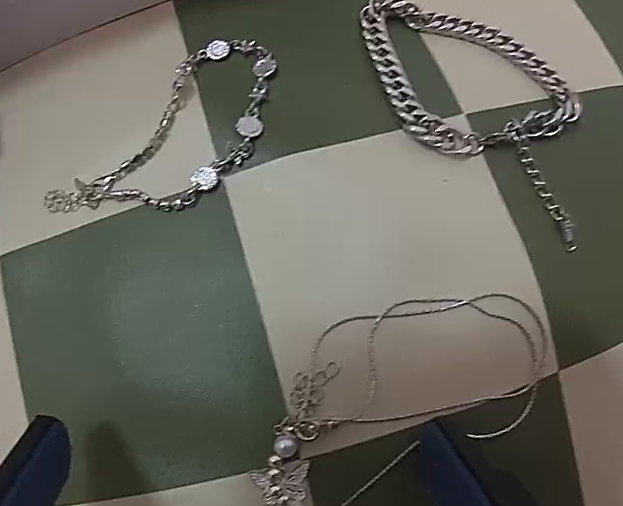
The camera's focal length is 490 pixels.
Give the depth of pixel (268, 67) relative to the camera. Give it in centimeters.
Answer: 14.2
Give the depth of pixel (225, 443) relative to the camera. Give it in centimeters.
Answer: 11.7
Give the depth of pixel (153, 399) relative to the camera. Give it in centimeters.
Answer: 12.0
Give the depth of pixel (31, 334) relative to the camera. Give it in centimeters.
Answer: 12.4
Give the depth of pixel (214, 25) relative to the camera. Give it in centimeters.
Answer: 14.8
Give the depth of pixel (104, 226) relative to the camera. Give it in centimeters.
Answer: 13.2
